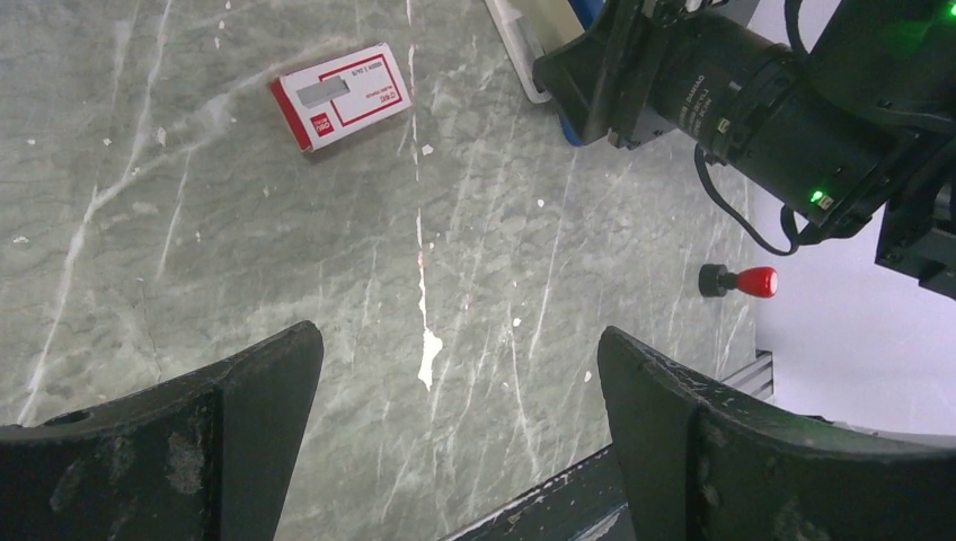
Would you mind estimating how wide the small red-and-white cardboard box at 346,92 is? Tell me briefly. Just about 0.035 m.
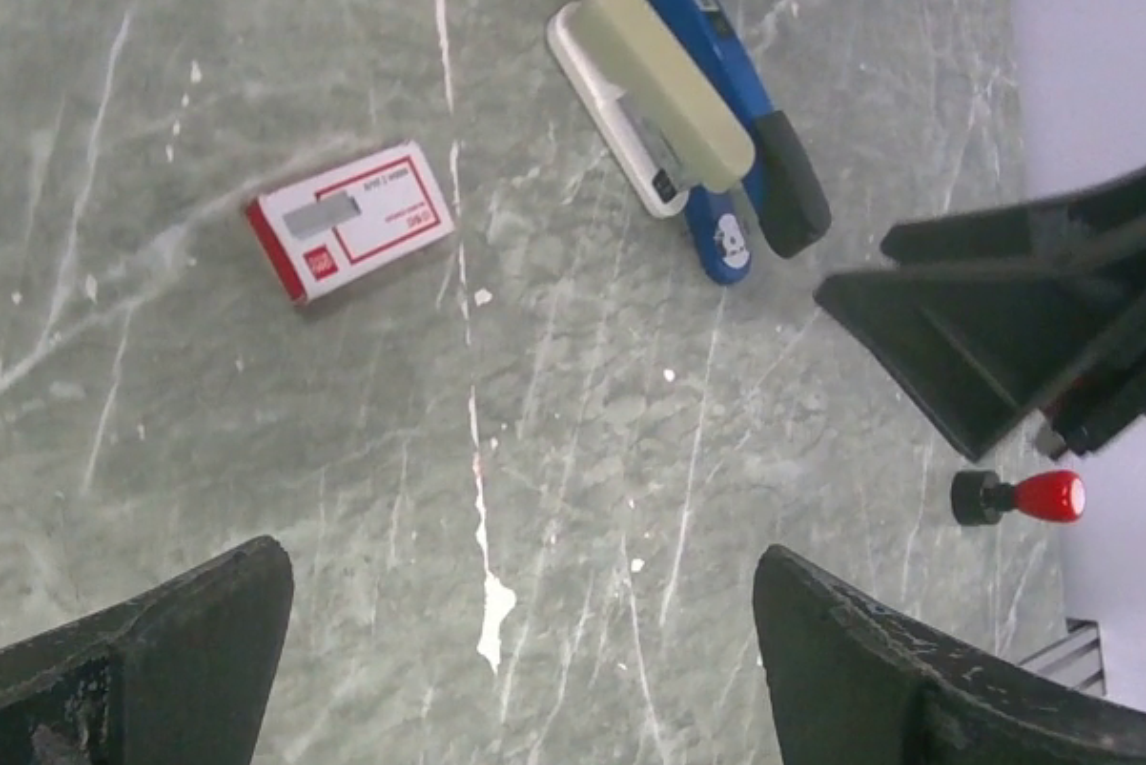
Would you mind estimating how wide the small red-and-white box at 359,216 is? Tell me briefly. Just about 0.037 m.
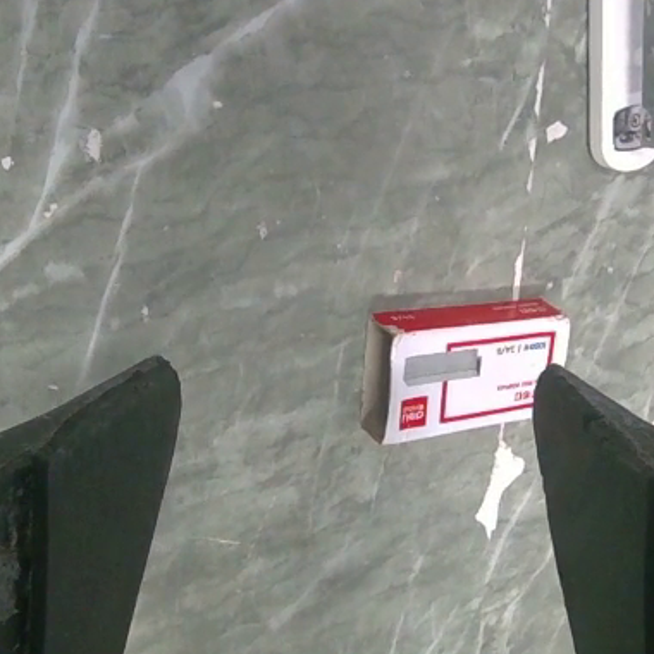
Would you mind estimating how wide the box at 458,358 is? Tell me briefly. Just about 0.040 m.
